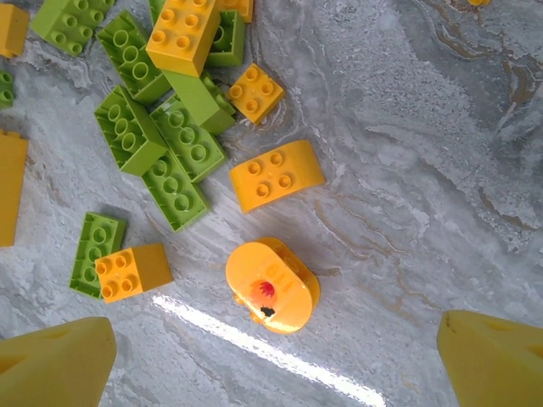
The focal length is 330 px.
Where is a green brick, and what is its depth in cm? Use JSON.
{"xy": [137, 144], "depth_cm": 23.1}
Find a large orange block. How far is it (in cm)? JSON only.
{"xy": [287, 170], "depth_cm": 21.8}
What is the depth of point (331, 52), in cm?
23.3
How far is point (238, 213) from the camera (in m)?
0.245
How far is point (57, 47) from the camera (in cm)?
29.0
